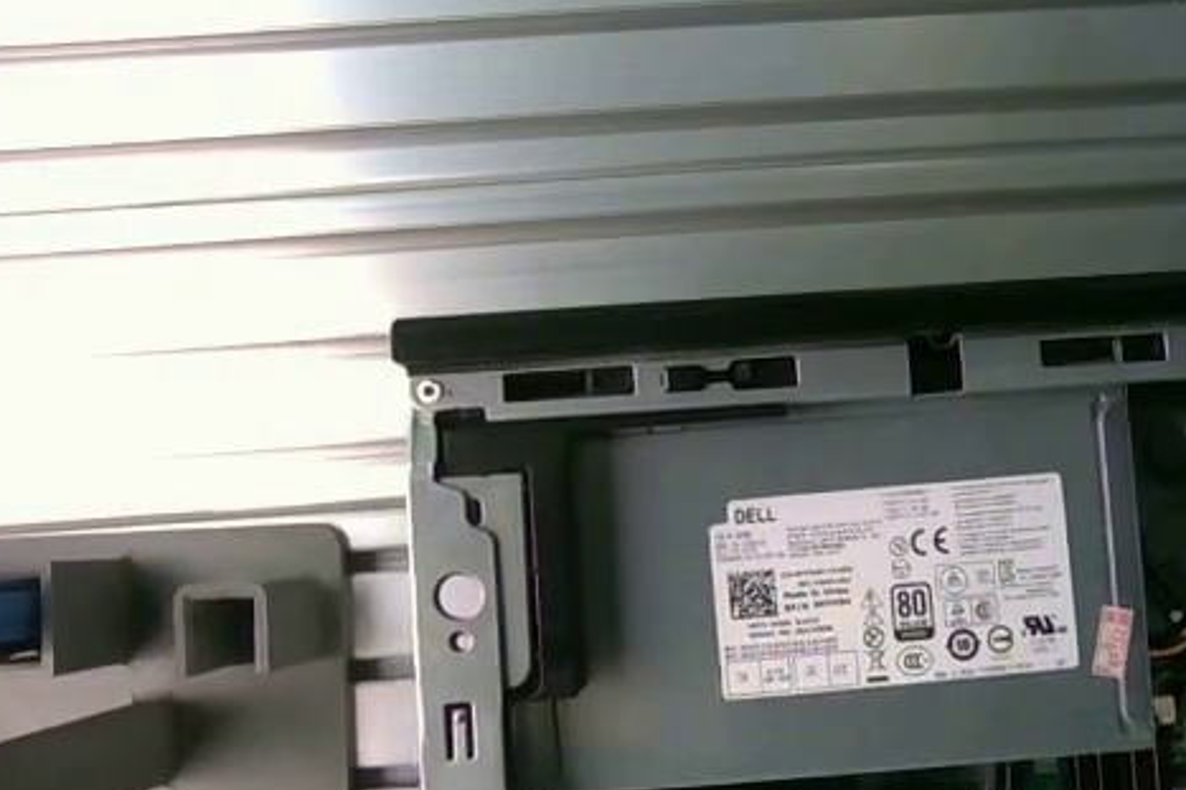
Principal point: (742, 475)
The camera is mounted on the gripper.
### Suppose the camera sits at the origin with axes x right, y down, z forward. Where, in metres, is the grey fixture?
(-0.193, 0.088, 0.361)

### Could you estimate the x, y, z coordinates of the labelled power supply relative to the camera? I'd like them in metres, and the axes are x right, y down, z forward.
(0.022, 0.030, 0.216)

